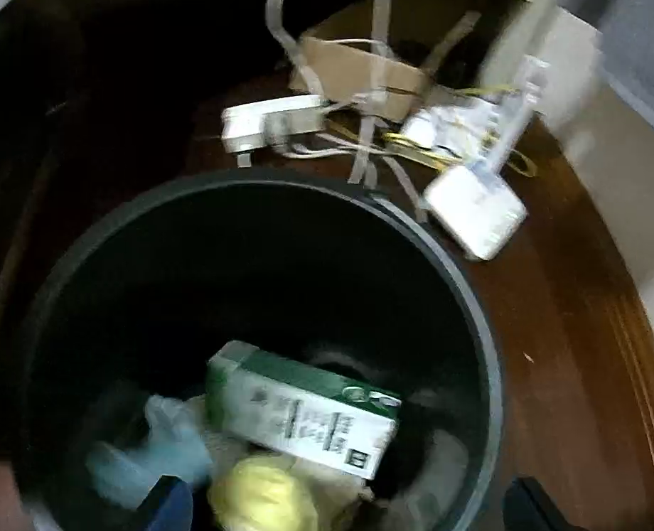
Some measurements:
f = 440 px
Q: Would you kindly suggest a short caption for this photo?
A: Looking into a bin beside tangled cables
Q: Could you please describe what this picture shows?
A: A round black bin holding a green-and-white carton and other crumpled items stands on a brown wooden surface, with white cables and adapters behind it.
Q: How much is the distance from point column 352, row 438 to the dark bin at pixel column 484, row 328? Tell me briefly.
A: Roughly 12.1 cm in a straight line.
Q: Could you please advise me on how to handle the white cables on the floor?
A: Move them gently and avoid tugging on them, so that nothing gets unplugged or damaged.
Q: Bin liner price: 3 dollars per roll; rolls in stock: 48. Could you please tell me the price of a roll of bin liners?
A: 3 dollars per roll
